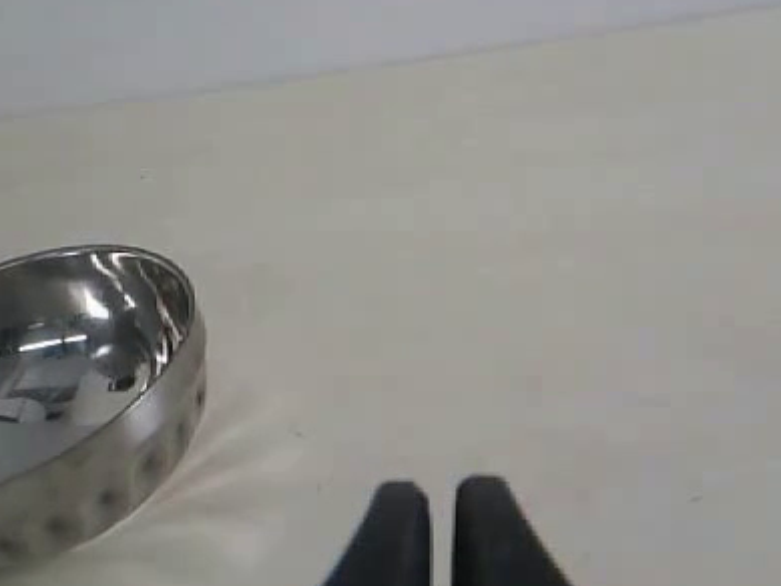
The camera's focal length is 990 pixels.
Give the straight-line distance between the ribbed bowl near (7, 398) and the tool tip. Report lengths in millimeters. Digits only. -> 354
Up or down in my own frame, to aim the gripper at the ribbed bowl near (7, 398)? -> down
